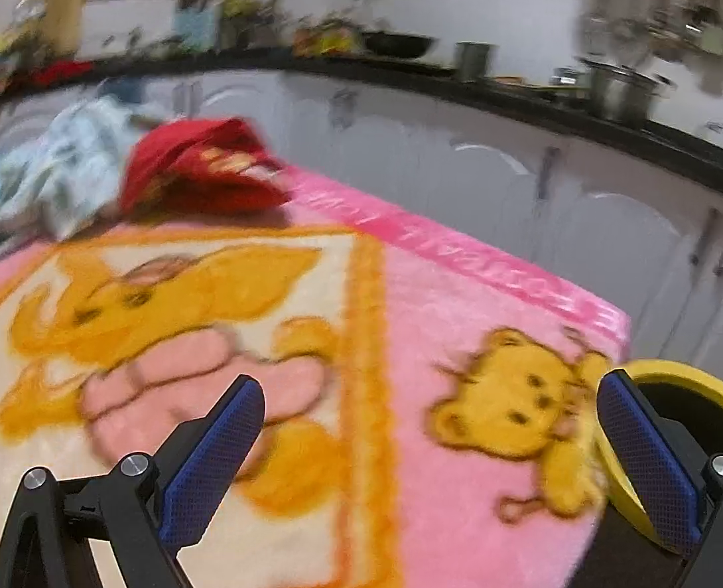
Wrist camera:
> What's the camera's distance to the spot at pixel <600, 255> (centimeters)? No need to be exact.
80
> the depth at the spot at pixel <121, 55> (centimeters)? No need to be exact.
141
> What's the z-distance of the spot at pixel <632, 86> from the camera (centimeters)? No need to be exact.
83
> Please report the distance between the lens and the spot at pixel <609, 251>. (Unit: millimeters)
780
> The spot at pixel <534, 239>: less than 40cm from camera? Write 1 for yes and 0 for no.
0
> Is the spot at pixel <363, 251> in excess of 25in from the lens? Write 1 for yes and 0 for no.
0
